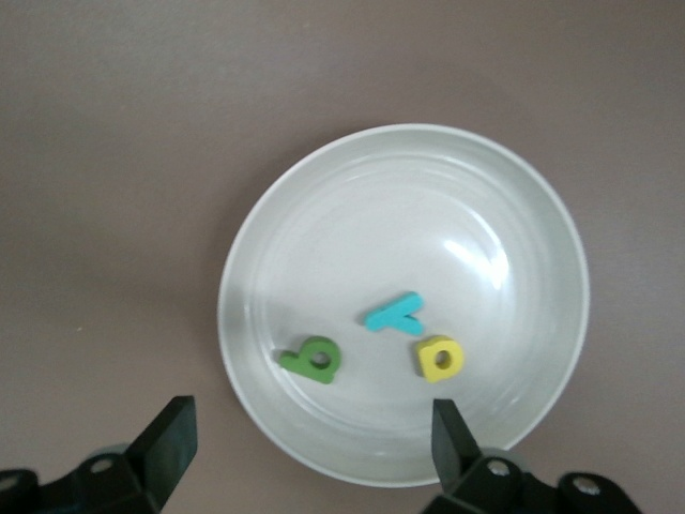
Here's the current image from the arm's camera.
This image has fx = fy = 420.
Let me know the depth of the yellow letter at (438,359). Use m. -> Its depth is about 0.245 meters.
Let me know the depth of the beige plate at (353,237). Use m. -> Its depth is about 0.229 meters.
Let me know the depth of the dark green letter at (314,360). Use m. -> Its depth is about 0.239 meters.
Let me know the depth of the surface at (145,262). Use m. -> Its depth is about 0.226 meters.
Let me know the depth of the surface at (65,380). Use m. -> Its depth is about 0.233 meters.
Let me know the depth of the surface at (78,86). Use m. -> Its depth is about 0.209 meters.
